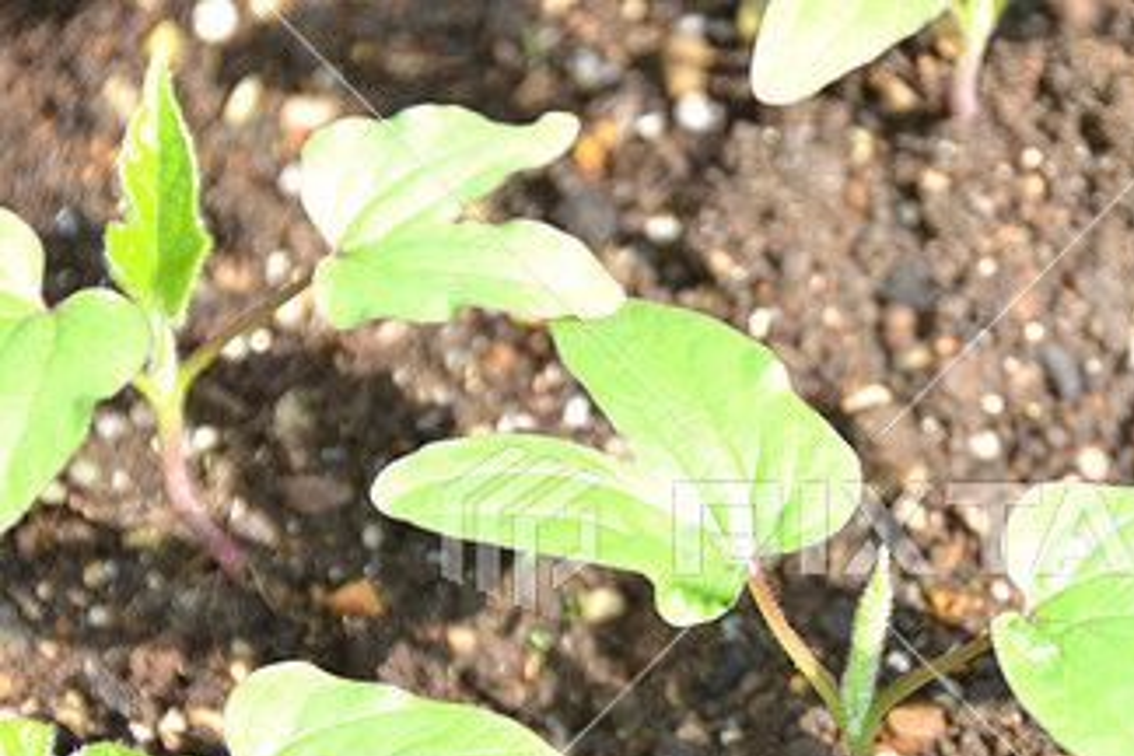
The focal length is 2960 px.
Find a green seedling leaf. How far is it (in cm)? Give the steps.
Position in the image: (673, 470)
Opposite edges: (372, 488), (848, 449)
Apparent size = sqrt((848 - 372)^2 + (488 - 449)^2) = 478 px
Physical size: about 4.2 cm
Distance from the camera = focal length * physical size / apparent size = 2960 * 4.2 / 478 = 26.0 cm
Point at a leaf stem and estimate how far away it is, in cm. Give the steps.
Position in the image: (183, 488)
Opposite edges: (145, 390), (225, 572)
Apparent size = sqrt((225 - 145)^2 + (572 - 390)^2) = 199 px
Physical size: about 2.0 cm
Distance from the camera = focal length * physical size / apparent size = 2960 * 2.0 / 199 = 29.7 cm
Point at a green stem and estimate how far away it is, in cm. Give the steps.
Position in the image: (792, 642)
Opposite edges: (750, 565), (841, 719)
Apparent size = sqrt((841 - 750)^2 + (719 - 565)^2) = 179 px
Physical size: about 1.6 cm
Distance from the camera = focal length * physical size / apparent size = 2960 * 1.6 / 179 = 26.5 cm
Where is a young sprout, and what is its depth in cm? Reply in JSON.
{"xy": [806, 491], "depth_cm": 26.1}
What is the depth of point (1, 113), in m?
0.319
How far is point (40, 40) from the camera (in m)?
0.322
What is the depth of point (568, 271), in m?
0.267
